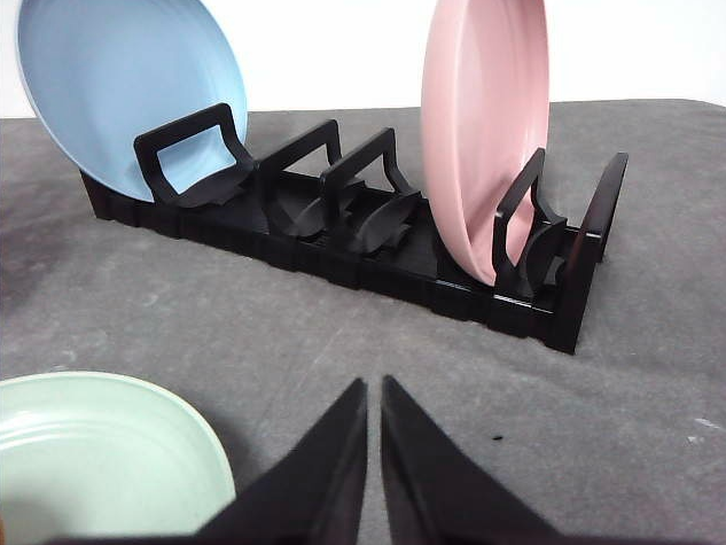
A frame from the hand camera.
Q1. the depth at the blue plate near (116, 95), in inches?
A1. 16.8

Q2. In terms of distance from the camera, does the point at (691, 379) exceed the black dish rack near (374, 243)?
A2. No

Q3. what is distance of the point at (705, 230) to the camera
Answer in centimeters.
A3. 40.2

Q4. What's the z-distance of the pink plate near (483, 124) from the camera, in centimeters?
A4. 34.6

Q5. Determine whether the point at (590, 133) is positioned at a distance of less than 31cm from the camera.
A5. No

